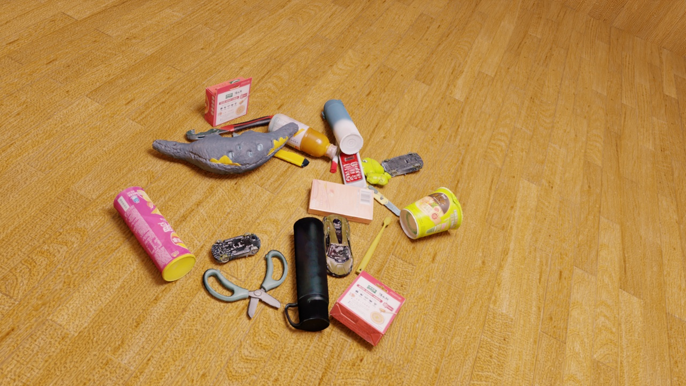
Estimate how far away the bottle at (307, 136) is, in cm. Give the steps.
Opposite edges: (269, 123), (336, 155)
Actual span across the line of sight ≈ 19.8 cm
Apparent span = √((336 - 269)² + (155 - 123)²) = 74 px
Focal length ≈ 490 px
Depth = focal length × actual span / apparent span = 490 × 19.8 / 74 = 131.1 cm
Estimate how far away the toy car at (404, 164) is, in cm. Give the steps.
Opposite edges: (384, 170), (422, 159)
Actual span across the line of sight ≈ 10.8 cm
Apparent span = √((422 - 384)² + (170 - 159)²) = 40 px
Depth = focal length × actual span / apparent span = 490 × 10.8 / 40 = 132.3 cm
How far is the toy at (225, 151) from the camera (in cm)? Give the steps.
Opposite edges: (152, 147), (298, 129)
Actual span across the line of sight ≈ 35.4 cm
Apparent span = √((298 - 152)² + (147 - 129)²) = 147 px
Depth = focal length × actual span / apparent span = 490 × 35.4 / 147 = 118.0 cm
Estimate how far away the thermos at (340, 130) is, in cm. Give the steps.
Opposite edges: (329, 100), (355, 153)
Actual span across the line of sight ≈ 16.4 cm
Apparent span = √((355 - 329)² + (153 - 100)²) = 59 px
Depth = focal length × actual span / apparent span = 490 × 16.4 / 59 = 136.2 cm
